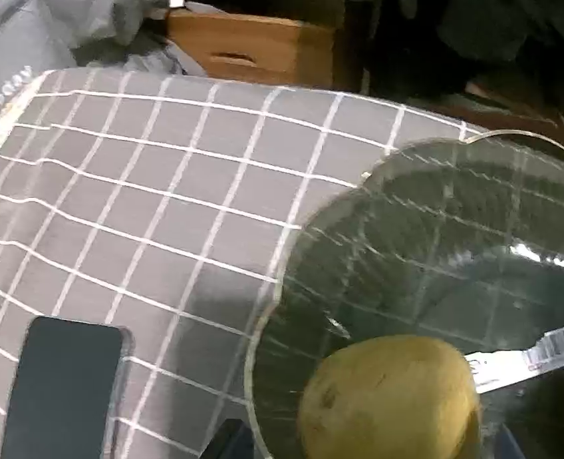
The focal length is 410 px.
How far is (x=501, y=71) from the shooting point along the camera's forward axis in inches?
26.25

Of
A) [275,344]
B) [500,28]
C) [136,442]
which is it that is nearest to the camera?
[275,344]

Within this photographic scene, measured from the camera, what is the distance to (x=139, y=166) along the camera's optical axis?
0.26 meters

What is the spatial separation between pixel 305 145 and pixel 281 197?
3.6cm

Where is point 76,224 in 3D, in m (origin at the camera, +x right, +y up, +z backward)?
(-0.137, 0.010, -0.247)

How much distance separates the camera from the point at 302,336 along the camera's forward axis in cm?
16.8

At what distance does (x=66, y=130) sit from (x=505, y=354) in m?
0.33

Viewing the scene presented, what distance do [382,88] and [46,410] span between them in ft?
2.25

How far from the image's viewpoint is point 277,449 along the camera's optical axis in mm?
131

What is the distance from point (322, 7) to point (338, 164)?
50.0 centimetres

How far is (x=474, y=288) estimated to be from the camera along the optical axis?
0.639ft

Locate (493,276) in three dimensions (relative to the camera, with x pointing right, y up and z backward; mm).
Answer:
(112, -22, -196)

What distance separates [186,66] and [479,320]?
707mm

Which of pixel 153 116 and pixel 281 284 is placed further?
pixel 153 116

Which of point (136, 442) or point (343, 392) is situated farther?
point (136, 442)

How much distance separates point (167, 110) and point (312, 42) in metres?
0.42

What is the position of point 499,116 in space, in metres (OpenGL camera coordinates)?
(0.346, 0.205, -0.598)

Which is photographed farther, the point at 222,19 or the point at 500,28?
the point at 222,19

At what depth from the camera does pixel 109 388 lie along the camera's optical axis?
18.5 centimetres

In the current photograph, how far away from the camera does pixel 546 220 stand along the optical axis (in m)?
0.20

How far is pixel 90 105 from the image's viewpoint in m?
0.29

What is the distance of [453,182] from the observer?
0.22 metres

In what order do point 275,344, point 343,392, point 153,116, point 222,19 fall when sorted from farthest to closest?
point 222,19, point 153,116, point 275,344, point 343,392
